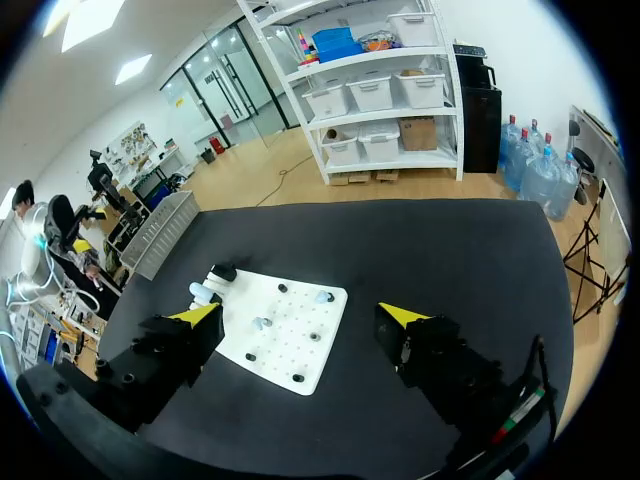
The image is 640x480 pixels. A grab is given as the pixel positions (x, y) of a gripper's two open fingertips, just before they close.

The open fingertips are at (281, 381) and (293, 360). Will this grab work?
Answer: No

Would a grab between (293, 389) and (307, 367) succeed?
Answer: Yes

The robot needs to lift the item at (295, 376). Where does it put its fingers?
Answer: [[295, 389], [304, 367]]

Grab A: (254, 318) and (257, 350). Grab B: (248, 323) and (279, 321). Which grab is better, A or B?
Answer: B

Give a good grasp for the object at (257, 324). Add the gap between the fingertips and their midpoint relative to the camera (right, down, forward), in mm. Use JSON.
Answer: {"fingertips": [[245, 326], [283, 320]], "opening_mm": 67, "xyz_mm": [-66, 136, 294]}

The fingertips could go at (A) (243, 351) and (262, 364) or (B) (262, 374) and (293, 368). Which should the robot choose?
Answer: A

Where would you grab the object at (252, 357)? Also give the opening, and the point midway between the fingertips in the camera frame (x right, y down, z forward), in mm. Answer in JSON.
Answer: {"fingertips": [[251, 368], [254, 348]], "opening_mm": 32, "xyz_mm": [-78, 180, 259]}

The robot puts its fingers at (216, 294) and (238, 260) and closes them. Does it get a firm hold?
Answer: No

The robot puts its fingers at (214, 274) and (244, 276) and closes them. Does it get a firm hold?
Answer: Yes

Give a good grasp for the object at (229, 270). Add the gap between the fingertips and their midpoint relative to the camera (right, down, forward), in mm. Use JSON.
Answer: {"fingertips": [[213, 276], [242, 277]], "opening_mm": 82, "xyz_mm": [-155, 85, 385]}

